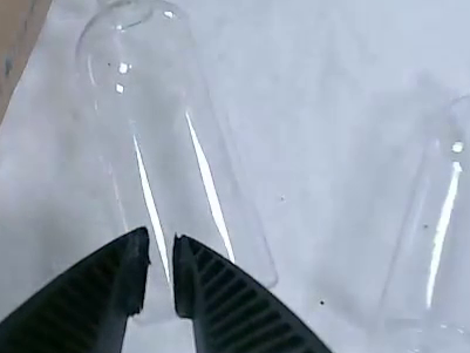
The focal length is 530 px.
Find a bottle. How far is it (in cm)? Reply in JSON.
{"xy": [171, 168], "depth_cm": 18.9}
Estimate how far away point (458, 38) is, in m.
0.248
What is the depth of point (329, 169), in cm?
20.6
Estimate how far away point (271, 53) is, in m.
0.217
